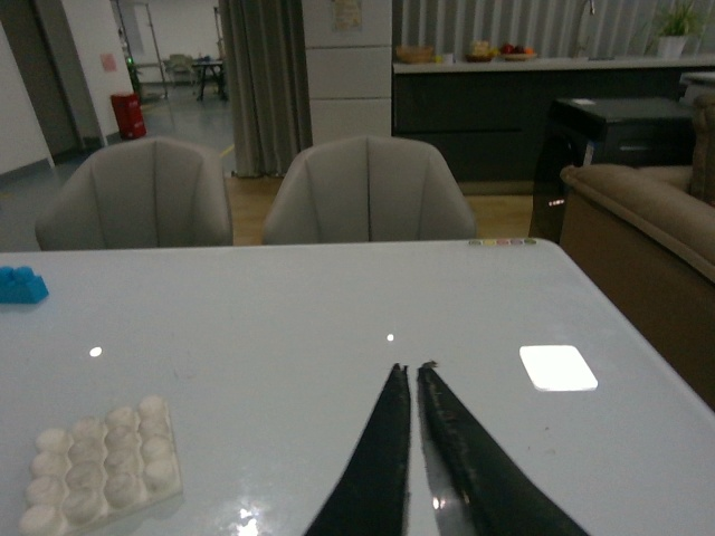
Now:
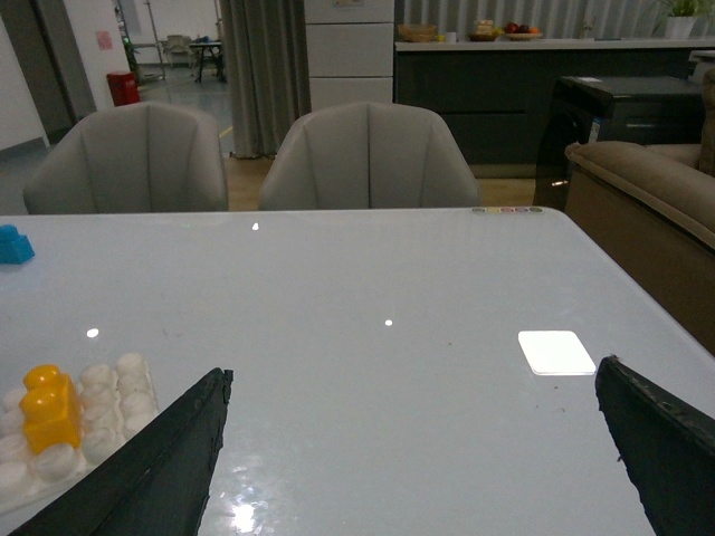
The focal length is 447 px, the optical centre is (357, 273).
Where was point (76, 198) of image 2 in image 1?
[86, 231]
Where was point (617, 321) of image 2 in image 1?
[606, 358]
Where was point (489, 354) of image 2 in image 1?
[484, 394]
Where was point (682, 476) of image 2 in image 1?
on the gripper
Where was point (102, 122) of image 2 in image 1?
[110, 158]
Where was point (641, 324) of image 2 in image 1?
[629, 361]
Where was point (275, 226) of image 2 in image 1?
[278, 260]
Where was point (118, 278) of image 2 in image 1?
[130, 317]
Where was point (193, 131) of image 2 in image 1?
[199, 166]
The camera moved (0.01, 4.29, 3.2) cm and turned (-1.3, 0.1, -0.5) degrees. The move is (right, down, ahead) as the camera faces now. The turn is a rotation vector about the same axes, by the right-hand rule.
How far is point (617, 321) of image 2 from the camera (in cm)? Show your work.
Match in image 1: (606, 358)
Lens distortion: small
With the camera's turn undone = (606, 358) rotated by (1.3, -0.1, 0.5) degrees = (603, 350)
Disparity in y = 350 − 321 = 29 px
Pixels from centre = 350 − 273 = 77 px
Depth = (focal length × move down − pixels from centre × move ahead) / disparity = (447 × 4.29 − 77 × 3.2) / 29 = (1917.63 − 246.4) / 29 = 1671.23 / 29 = 57.6 cm
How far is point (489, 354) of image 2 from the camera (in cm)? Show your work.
Match in image 1: (484, 394)
Lens distortion: small
With the camera's turn undone = (484, 394) rotated by (1.3, -0.1, 0.5) degrees = (481, 384)
Disparity in y = 384 − 354 = 30 px
Pixels from centre = 384 − 273 = 111 px
Depth = (focal length × move down − pixels from centre × move ahead) / disparity = (447 × 4.29 − 111 × 3.2) / 30 = (1917.63 − 355.2) / 30 = 1562.43 / 30 = 52.1 cm
